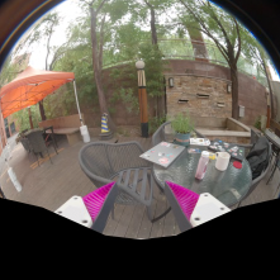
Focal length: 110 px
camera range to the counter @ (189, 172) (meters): 0.56
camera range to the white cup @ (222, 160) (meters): 0.51
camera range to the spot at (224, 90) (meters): 2.67
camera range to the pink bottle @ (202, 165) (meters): 0.46
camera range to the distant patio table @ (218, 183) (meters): 0.43
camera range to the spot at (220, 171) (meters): 0.51
